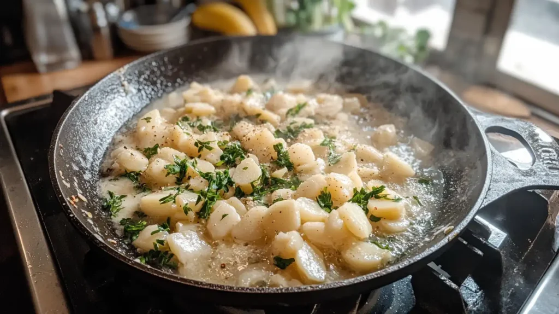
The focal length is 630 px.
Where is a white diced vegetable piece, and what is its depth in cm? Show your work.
Position in the image: (366, 257)
Edges: (342, 256), (390, 257)
Span in pixels = √((390 - 342)² + (257 - 256)²) = 48 px
Actual span ≈ 3.7 cm
Distance = focal length · actual span / span in pixels = 630 · 3.7 / 48 = 48.6 cm
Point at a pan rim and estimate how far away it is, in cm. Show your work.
Position in the image: (296, 289)
Edges: (51, 182), (477, 209)
Span in pixels = √((477 - 51)² + (209 - 182)²) = 427 px
Actual span ≈ 30.1 cm
Distance = focal length · actual span / span in pixels = 630 · 30.1 / 427 = 44.4 cm
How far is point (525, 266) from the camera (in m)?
0.51
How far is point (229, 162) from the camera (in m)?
0.59
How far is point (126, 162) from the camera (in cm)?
58.1
